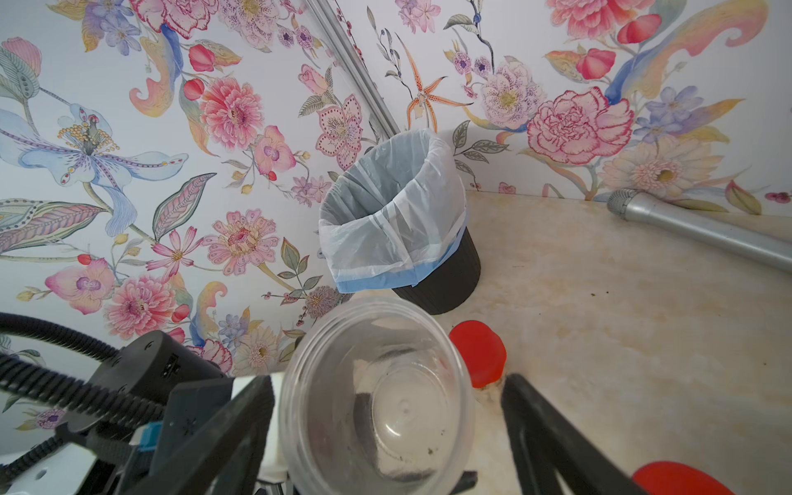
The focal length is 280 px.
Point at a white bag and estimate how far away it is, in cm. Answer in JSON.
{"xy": [392, 212], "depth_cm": 37.8}
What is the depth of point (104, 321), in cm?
52.8
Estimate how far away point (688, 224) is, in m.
0.387
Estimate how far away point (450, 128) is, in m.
0.644
